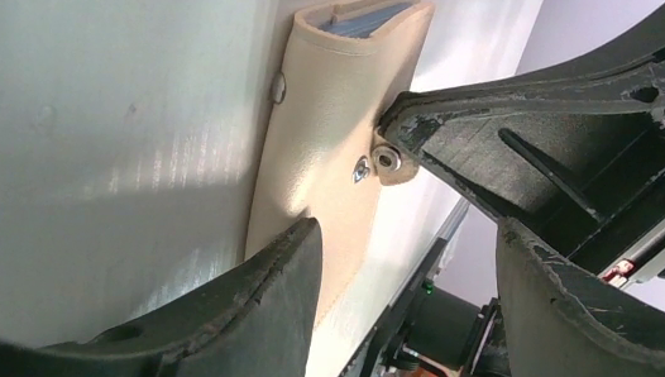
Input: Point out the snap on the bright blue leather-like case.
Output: The case is tan, not blue.
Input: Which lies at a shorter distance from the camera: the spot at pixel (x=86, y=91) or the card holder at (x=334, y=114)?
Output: the spot at pixel (x=86, y=91)
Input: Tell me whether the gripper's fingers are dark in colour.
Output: Yes, the gripper's fingers are dark.
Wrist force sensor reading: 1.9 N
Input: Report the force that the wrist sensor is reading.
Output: The wrist force sensor reads 1.9 N.
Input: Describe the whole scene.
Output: A tan leather-like case with a snap fastener lies on a pale, slightly shiny surface. Dark gripper fingers reach in around it, and some dark equipment is visible in the background at the lower right.
